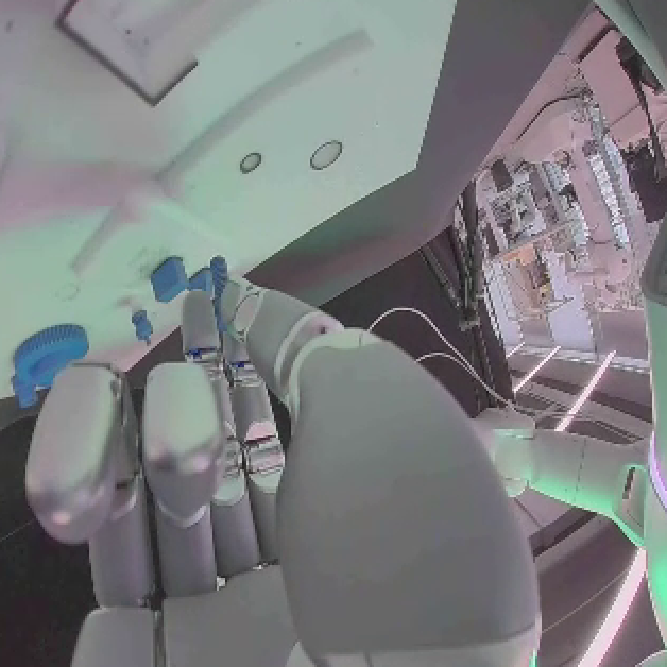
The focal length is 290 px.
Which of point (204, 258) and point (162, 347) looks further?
point (162, 347)

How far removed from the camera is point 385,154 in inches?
8.37

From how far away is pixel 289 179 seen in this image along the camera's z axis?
0.176 metres

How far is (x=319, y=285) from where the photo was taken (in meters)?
0.511

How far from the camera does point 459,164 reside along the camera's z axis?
306 mm

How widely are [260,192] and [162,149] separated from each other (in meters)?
0.073

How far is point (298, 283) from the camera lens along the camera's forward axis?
0.423 meters

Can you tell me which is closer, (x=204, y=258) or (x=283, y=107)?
(x=283, y=107)

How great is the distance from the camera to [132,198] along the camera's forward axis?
0.373 feet

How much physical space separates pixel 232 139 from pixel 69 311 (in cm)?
14.3

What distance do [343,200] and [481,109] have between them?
140 mm

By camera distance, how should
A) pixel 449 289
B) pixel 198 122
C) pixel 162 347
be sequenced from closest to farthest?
1. pixel 198 122
2. pixel 162 347
3. pixel 449 289

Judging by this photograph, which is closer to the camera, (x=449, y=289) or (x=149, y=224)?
(x=149, y=224)

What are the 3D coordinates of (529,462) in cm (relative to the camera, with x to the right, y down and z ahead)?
(32.5, 15.4, 38.5)

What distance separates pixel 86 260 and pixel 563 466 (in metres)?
0.573

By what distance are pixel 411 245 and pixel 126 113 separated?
0.560 meters

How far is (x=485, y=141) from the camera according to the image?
271 millimetres

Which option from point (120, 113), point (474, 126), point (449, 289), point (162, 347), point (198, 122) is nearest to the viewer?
point (120, 113)

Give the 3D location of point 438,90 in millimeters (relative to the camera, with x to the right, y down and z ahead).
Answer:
(72, -133, 166)

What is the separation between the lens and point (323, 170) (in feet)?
0.619

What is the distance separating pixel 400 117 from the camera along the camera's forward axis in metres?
0.177

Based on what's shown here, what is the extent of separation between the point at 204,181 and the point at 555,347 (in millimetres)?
4831

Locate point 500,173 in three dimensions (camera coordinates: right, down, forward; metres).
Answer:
(1.612, -1.290, 2.420)
